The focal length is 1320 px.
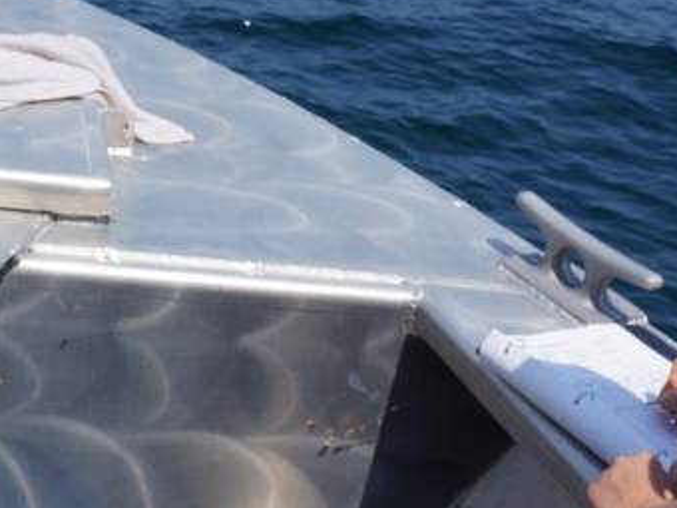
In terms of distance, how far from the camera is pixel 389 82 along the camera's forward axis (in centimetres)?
791

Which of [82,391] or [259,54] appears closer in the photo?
[82,391]

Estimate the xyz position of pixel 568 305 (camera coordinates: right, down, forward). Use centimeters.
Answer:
(41, 9, 250)

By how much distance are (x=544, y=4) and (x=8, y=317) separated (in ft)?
26.6

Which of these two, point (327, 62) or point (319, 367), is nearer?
point (319, 367)

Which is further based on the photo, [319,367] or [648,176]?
[648,176]

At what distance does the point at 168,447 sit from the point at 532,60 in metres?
6.66

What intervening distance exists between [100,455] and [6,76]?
775mm

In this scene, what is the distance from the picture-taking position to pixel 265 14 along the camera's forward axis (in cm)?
874

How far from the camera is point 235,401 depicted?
233 cm

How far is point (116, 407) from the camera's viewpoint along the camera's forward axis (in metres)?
2.28

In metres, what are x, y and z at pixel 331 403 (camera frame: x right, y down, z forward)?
(-0.02, 0.27, 2.38)

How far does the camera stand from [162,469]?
236 cm

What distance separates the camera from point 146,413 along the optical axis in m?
2.30

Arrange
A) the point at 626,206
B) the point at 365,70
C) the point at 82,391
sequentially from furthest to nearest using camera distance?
the point at 365,70 → the point at 626,206 → the point at 82,391

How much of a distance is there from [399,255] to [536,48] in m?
6.66

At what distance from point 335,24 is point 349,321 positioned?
662cm

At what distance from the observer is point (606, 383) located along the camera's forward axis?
2144mm

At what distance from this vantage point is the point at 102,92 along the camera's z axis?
268 cm

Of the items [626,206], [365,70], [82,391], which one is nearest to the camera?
[82,391]

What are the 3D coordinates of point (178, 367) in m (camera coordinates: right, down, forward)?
(-0.28, 0.20, 2.28)

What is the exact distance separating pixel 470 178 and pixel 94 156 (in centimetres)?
452

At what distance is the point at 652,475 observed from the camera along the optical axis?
71.1 inches
